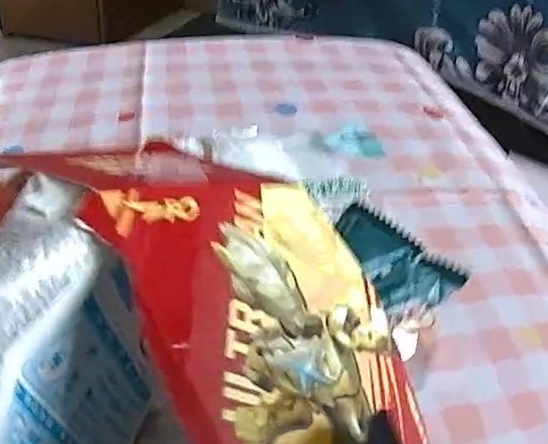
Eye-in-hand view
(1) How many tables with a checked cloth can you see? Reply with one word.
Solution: One
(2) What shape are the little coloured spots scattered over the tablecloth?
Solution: Round dots
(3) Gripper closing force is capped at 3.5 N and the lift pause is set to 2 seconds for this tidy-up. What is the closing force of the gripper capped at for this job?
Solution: 3.5 N
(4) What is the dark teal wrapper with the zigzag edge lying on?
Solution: The dark teal wrapper is lying on the pink and white checked tablecloth.
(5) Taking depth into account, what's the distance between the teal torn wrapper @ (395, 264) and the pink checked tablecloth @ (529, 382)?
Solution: Approximately 0.075 meters.
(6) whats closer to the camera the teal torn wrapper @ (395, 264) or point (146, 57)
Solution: The teal torn wrapper @ (395, 264).
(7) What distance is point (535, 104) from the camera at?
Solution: Approximately 0.477 meters.
